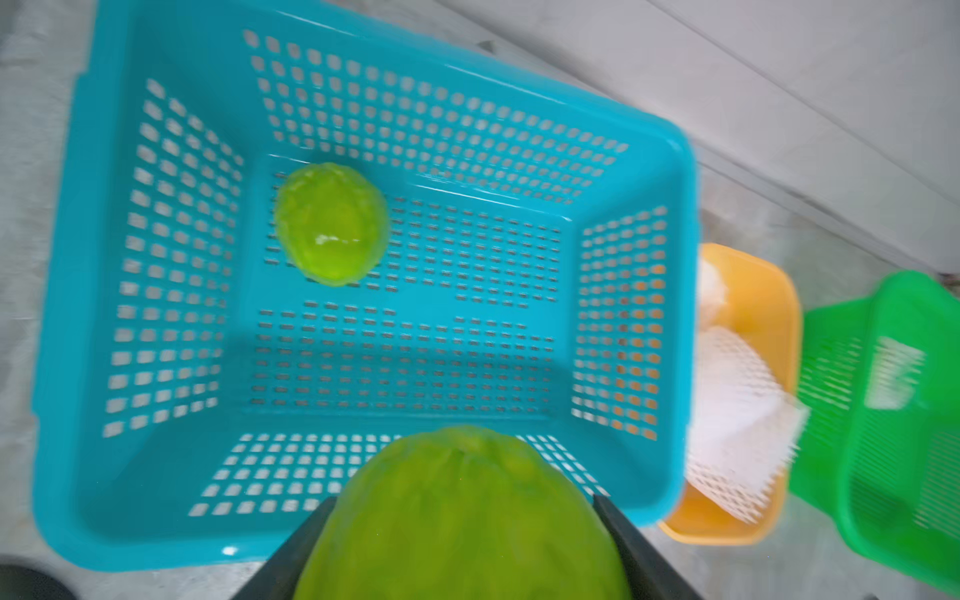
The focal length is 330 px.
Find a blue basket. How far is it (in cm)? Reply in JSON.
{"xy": [228, 380], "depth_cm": 23.4}
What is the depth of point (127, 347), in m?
0.158
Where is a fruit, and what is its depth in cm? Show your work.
Pixel: (331, 207)
Endpoints: (292, 260), (369, 183)
Apparent size = √((369 - 292)² + (260 - 183)²) = 109 px
Physical size ≈ 6.5 cm
Depth = focal length · physical size / apparent size = 330 · 6.5 / 109 = 19.7 cm
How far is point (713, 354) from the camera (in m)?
0.298
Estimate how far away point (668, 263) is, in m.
0.236
